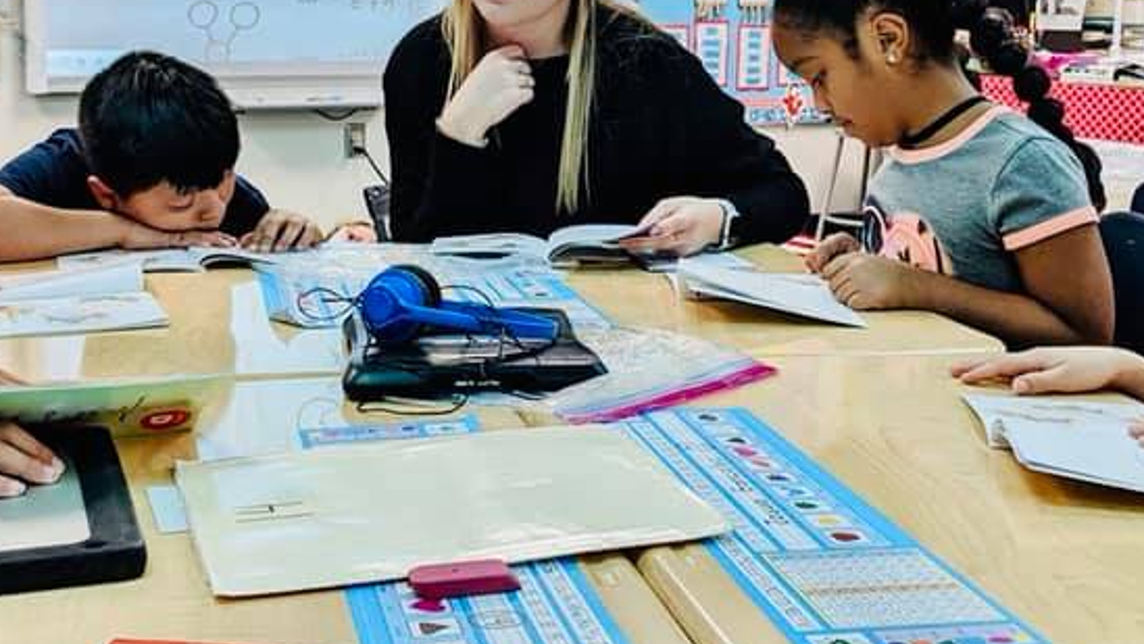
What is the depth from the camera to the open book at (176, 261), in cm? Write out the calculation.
Opposite edges: (55, 260), (267, 259)
True span parallel to the image plane ~ 27.0 cm
Apparent span = sqrt((267 - 55)**2 + (260 - 259)**2) = 212 px
Focal length ~ 1380 px
Distance from the camera = focal length * true span / apparent span = 1380 * 27.0 / 212 = 175.8 cm
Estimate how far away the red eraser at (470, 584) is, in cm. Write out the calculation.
Opposite edges: (408, 586), (516, 574)
True span parallel to the image plane ~ 6.0 cm
Apparent span = sqrt((516 - 408)**2 + (586 - 574)**2) = 109 px
Distance from the camera = focal length * true span / apparent span = 1380 * 6.0 / 109 = 76.0 cm
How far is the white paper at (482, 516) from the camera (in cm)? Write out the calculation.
Opposite edges: (191, 537), (682, 481)
True span parallel to the image plane ~ 31.5 cm
Apparent span = sqrt((682 - 191)**2 + (537 - 481)**2) = 494 px
Distance from the camera = focal length * true span / apparent span = 1380 * 31.5 / 494 = 88.0 cm
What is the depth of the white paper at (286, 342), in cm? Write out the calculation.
Opposite edges: (229, 328), (341, 328)
True span parallel to the image plane ~ 10.8 cm
Apparent span = 341 - 229 = 112 px
Distance from the camera = focal length * true span / apparent span = 1380 * 10.8 / 112 = 133.1 cm
